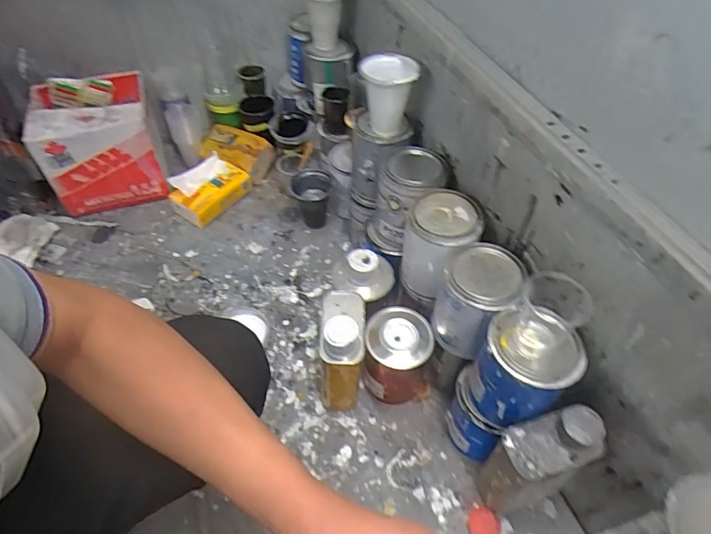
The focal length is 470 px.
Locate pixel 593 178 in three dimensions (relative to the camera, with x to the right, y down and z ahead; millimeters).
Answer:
(233, -86, 462)

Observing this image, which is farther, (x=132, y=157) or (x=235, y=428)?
(x=132, y=157)

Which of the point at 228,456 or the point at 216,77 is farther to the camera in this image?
the point at 216,77

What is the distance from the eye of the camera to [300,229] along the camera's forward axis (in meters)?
1.054

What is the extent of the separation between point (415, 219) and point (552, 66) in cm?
26.0

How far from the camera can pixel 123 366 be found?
346 mm

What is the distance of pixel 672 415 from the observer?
1.532 feet

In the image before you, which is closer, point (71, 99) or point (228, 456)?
point (228, 456)

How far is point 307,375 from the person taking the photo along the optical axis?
82.0cm

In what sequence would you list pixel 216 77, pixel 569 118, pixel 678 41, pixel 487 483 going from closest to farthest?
pixel 678 41, pixel 569 118, pixel 487 483, pixel 216 77

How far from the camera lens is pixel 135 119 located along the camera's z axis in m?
1.005

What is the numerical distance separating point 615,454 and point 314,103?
891mm

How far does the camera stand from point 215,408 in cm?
34.6

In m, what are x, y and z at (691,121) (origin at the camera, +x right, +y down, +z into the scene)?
(0.273, -0.118, 0.384)

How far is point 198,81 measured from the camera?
116.7cm

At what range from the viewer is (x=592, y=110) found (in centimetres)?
47.5

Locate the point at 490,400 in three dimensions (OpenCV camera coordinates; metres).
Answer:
(0.172, 0.170, 0.600)

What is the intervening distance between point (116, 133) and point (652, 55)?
0.977 metres

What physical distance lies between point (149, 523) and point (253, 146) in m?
0.802

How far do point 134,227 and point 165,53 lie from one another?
417 millimetres

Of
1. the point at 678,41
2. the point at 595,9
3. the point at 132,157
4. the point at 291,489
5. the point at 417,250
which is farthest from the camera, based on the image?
the point at 132,157

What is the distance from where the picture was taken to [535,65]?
0.546 m

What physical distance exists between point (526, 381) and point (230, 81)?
1014 mm
